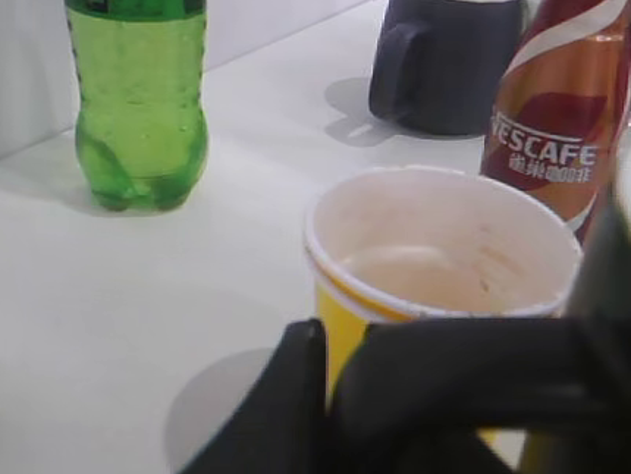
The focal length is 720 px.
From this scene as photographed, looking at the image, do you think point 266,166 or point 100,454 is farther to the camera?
point 266,166

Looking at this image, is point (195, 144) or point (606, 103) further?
point (195, 144)

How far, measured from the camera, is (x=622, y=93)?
0.971ft

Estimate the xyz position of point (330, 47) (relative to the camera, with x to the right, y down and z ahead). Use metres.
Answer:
(0.012, -0.149, 0.558)

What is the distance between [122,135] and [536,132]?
179mm

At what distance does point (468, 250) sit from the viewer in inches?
8.43

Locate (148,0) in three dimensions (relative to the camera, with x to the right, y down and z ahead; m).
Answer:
(-0.066, -0.094, 0.282)

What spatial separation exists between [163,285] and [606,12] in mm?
204

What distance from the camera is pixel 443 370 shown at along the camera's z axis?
0.254 ft

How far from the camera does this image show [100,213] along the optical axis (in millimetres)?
333

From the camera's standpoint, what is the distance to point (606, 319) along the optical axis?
0.266ft

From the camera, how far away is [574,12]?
276mm

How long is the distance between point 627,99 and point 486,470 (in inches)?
10.42

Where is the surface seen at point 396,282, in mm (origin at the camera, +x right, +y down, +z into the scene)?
(24, 14, 218)

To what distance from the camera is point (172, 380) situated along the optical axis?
0.824ft

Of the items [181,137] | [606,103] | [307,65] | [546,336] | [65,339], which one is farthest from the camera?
[307,65]

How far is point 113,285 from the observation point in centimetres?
29.1

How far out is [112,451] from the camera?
8.88 inches

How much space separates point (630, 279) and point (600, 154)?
247 mm

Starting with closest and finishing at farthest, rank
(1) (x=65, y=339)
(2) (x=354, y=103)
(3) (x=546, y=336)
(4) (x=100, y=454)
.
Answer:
(3) (x=546, y=336) < (4) (x=100, y=454) < (1) (x=65, y=339) < (2) (x=354, y=103)

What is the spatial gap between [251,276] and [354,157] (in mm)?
125

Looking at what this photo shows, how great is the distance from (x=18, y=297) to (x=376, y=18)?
452 millimetres

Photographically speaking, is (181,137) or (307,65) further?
(307,65)
